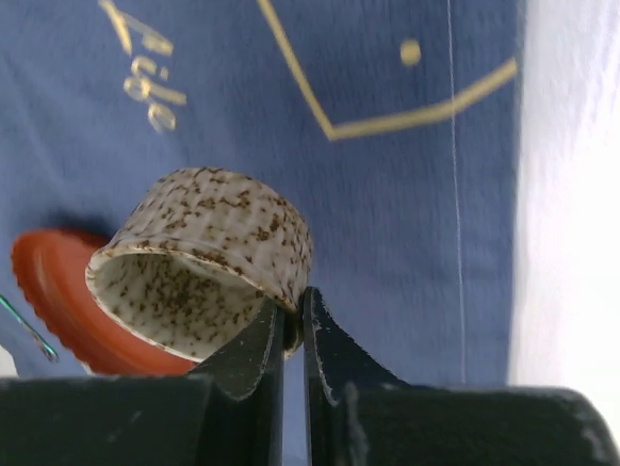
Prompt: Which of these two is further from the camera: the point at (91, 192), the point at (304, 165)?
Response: point at (91, 192)

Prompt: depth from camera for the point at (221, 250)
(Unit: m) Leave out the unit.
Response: 0.113

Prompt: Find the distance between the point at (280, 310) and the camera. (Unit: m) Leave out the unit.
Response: 0.118

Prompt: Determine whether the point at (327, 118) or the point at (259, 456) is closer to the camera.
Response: point at (259, 456)

